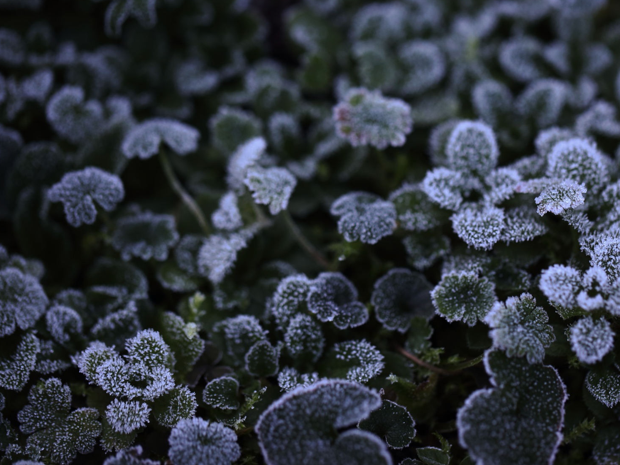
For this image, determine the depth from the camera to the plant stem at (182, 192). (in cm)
Approx. 19.4 cm
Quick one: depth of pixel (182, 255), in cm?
Approx. 18.7 cm
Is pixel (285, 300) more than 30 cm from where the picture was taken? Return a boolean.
False
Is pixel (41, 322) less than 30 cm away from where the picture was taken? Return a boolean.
True
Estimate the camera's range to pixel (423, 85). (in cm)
Approx. 21.6 cm
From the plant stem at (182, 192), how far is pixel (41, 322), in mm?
Approx. 43 mm
